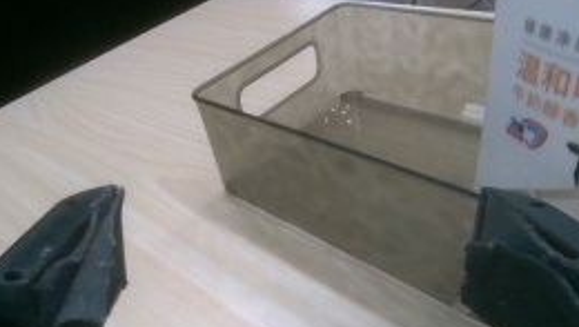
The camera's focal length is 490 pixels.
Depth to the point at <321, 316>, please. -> 24.5 centimeters
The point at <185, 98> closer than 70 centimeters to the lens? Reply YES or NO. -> YES
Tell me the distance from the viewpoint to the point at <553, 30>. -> 15.8 centimeters
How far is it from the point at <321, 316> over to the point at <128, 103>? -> 32.0 centimeters
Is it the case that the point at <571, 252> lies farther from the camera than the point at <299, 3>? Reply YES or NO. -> NO
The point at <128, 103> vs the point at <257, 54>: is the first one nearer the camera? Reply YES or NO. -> NO
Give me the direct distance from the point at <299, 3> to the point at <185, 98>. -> 23.7 centimeters
